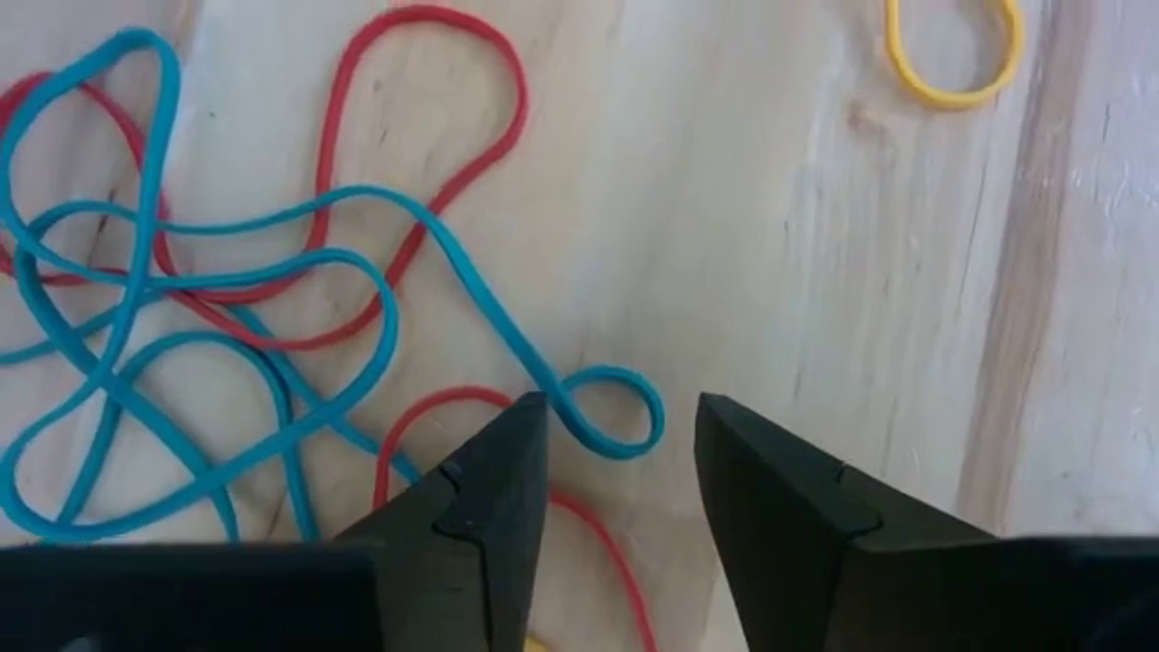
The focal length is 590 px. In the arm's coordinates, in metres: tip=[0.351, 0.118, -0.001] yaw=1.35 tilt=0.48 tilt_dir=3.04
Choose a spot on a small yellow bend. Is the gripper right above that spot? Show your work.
Small yellow bend: pixel (948, 100)
Going straight down, the gripper lands at: (632, 421)
Gap right in the image ≈ 0.067 m
Gap up in the image ≈ 0.066 m
Image right, in the arm's axes = (cos(yaw), sin(yaw)) = (cos(1.35), sin(1.35)) = (0.219, 0.976)
Image up, in the arm's axes = (-sin(yaw), cos(yaw)) = (-0.976, 0.219)
Move = gap right × image right + gap up × image up = 0.067 × (0.219, 0.976) + 0.066 × (-0.976, 0.219) = (-0.050, 0.080) m
Target = tip + move = (0.351, 0.118) + (-0.050, 0.080) = (0.301, 0.198) m
Length of the move = √((-0.050)² + 0.080²) = 0.094 m
Lined up (within 0.02 m)? 0.094 ≥ 0.02, so no
